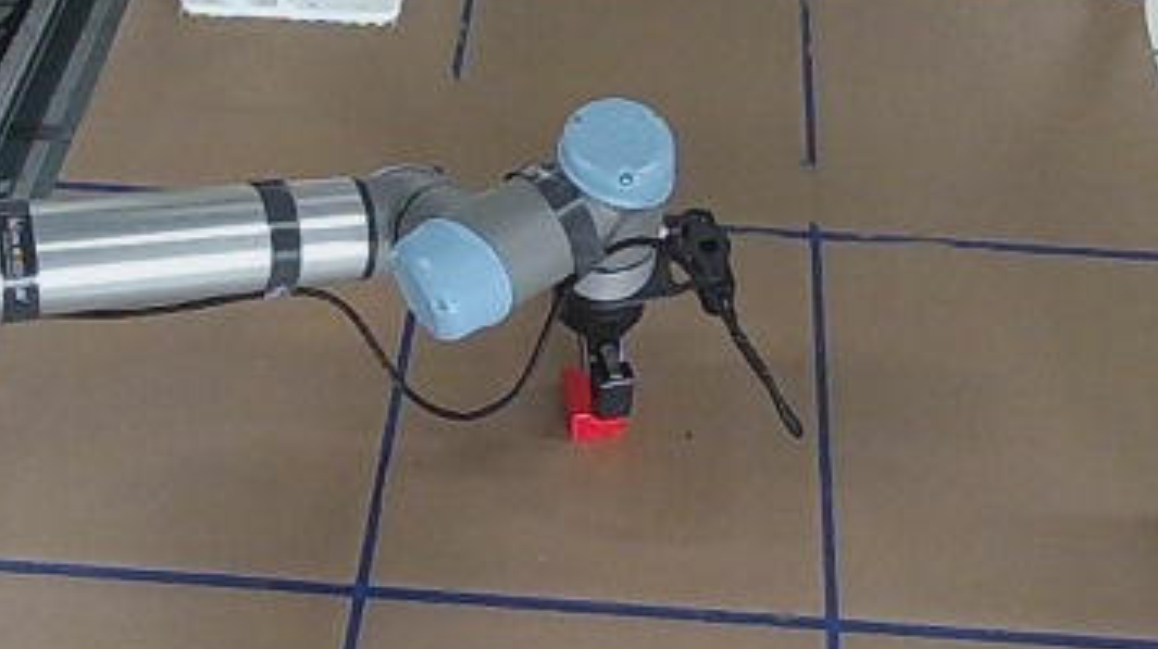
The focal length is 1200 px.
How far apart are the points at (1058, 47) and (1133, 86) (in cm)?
9.6
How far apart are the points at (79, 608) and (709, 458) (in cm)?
55.5
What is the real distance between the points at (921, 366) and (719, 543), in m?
0.268
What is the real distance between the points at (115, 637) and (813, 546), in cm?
59.4
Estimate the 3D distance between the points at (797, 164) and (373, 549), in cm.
59.7
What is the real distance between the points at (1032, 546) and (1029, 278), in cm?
28.5
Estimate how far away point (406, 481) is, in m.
1.081
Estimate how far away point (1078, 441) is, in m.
1.105
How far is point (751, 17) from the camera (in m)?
1.415
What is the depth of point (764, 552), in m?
1.043
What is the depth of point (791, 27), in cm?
140.3
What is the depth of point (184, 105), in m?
1.339
